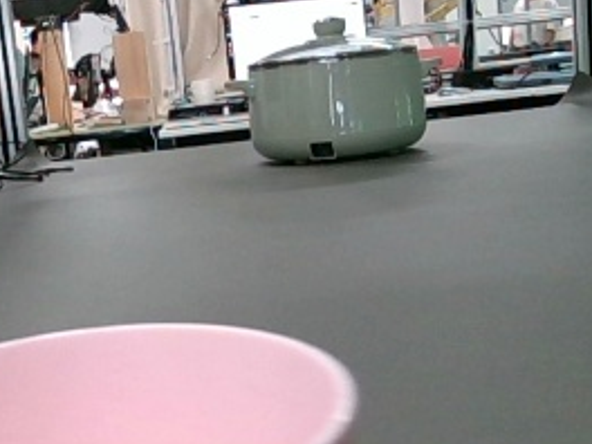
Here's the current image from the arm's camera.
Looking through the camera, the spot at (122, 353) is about 14.8 cm away.
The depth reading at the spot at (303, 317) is 45.1 cm.
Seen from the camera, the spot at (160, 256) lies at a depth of 64.4 cm.
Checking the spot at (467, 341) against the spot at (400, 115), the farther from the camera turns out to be the spot at (400, 115).
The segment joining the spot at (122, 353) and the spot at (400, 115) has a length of 107.1 cm.
